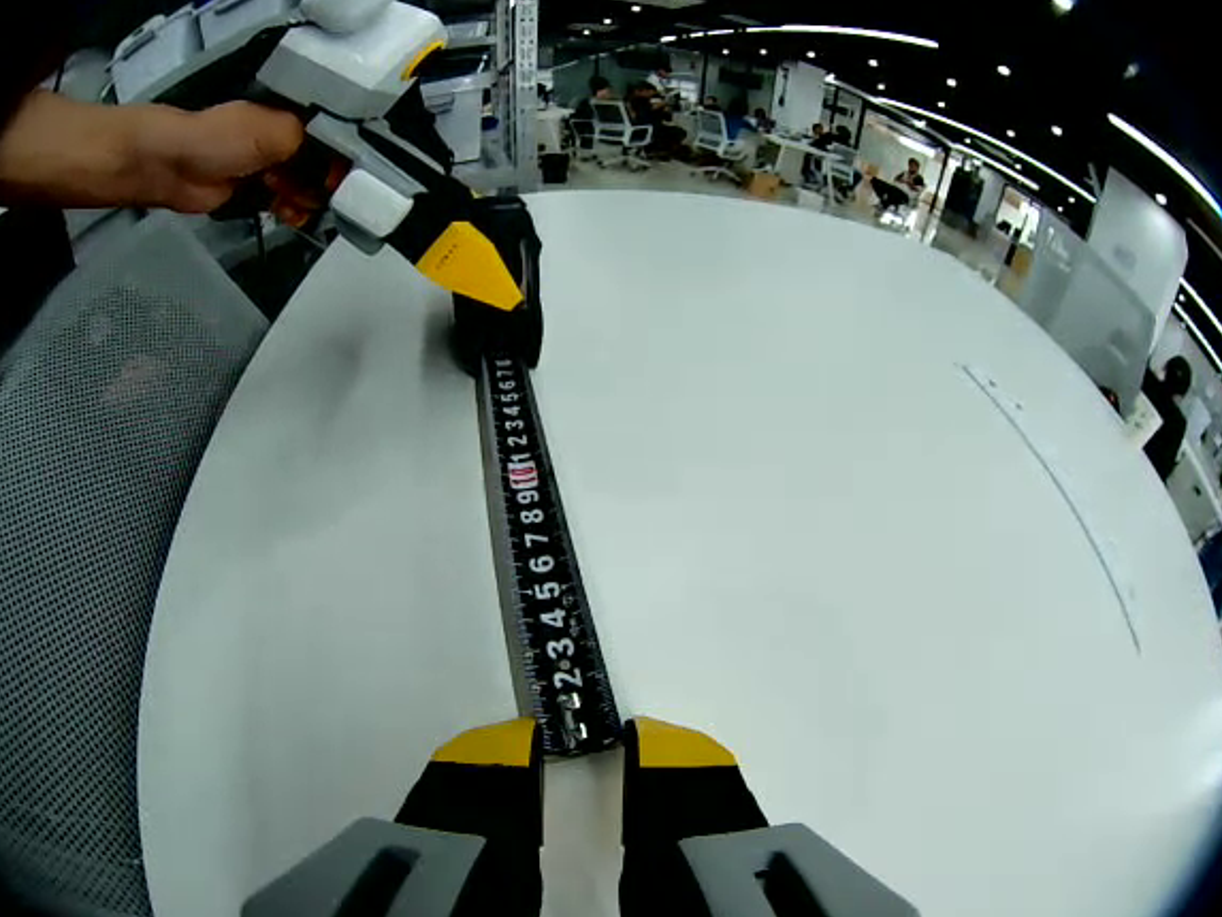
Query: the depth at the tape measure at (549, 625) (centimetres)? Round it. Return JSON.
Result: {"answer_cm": 13}
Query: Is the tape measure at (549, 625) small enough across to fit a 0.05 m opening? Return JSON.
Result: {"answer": true}
